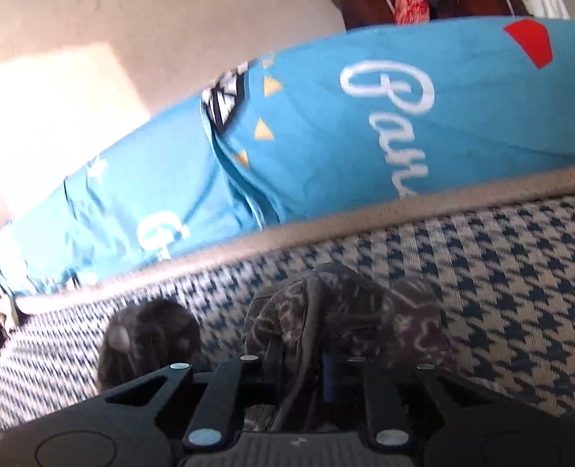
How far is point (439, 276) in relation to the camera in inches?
8.15

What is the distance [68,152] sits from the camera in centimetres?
74.0

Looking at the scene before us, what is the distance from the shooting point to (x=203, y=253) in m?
0.344

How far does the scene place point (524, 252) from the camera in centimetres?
18.8

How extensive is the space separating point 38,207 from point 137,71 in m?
0.605

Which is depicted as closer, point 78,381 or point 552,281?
point 552,281

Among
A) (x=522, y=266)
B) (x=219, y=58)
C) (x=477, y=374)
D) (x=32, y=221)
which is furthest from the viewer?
(x=219, y=58)

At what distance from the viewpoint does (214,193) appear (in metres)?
0.330

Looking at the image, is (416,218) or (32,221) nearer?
(416,218)

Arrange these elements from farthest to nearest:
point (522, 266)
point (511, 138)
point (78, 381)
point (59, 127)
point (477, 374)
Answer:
point (59, 127) → point (78, 381) → point (511, 138) → point (522, 266) → point (477, 374)

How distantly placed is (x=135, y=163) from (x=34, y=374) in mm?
329

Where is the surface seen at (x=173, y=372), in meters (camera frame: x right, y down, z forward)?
(-0.033, 0.039, 0.080)

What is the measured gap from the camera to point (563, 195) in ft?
0.707

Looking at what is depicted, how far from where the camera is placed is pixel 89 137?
2.535 feet

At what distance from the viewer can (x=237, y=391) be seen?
0.072m

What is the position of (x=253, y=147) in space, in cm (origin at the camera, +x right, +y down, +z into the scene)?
(-3.4, -8.5, 30.5)

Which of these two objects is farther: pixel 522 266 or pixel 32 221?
pixel 32 221

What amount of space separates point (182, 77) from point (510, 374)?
1087 mm

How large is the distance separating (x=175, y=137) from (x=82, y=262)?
0.252 m

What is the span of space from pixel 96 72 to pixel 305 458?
1042mm

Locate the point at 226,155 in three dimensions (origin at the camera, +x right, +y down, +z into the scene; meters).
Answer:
(-0.061, -0.079, 0.309)

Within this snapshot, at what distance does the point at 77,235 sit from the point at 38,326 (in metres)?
0.200

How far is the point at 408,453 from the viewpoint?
4.6 centimetres
